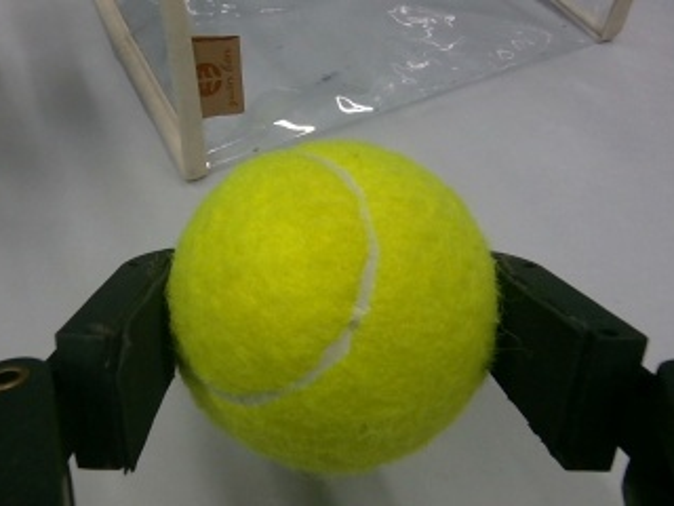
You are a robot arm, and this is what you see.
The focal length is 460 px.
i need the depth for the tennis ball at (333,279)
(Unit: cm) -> About 6.3 cm
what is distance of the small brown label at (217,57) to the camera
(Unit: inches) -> About 6.7 in
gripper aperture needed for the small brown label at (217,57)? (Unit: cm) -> About 1.6 cm
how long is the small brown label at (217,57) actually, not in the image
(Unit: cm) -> About 3.0 cm
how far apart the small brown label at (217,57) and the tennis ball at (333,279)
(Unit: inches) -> About 5.3 in
